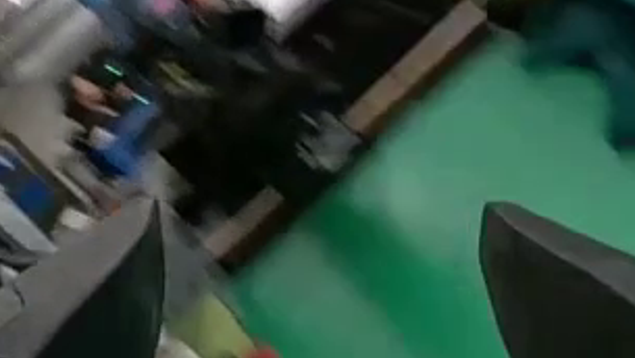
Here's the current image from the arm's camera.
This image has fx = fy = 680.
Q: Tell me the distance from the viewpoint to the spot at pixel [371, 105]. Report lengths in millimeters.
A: Around 875 millimeters
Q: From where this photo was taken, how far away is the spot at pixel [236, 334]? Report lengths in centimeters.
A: Around 55.1 centimeters
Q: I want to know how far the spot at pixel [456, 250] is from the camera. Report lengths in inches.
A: Around 19.8 inches
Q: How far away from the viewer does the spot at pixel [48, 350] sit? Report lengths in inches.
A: Around 2.4 inches
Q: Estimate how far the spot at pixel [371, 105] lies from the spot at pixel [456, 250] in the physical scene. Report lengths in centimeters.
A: Around 40.2 centimeters
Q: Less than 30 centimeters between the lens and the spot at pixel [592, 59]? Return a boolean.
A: False
